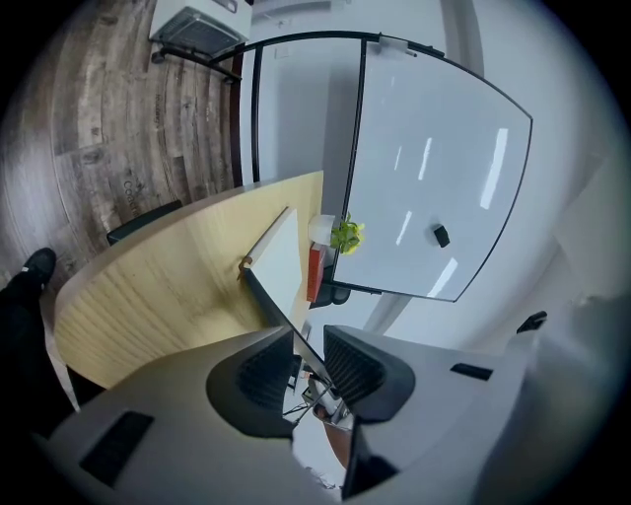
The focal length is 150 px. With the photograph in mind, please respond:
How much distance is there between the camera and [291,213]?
26.0cm

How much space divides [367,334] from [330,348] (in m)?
0.030

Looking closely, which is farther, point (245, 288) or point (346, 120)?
point (346, 120)

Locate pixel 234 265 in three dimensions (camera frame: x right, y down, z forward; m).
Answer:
(-0.083, 0.014, 0.146)

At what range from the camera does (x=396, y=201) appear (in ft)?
1.879

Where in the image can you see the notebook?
[281,256]

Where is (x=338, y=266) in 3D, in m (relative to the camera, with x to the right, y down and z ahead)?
(0.144, 0.082, 0.829)

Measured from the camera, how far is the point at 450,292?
75.2 cm

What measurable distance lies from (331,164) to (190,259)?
0.907 metres

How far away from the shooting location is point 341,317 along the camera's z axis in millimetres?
1554

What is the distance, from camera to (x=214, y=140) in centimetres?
70.9

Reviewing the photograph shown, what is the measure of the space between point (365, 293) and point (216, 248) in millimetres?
1356

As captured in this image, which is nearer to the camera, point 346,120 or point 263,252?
point 263,252

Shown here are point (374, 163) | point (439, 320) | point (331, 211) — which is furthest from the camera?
point (439, 320)

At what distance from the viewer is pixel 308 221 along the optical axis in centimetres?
40.2

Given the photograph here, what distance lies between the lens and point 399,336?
1.369 meters

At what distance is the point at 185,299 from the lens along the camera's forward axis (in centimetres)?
9.2

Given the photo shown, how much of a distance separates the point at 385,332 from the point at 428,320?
0.454 metres
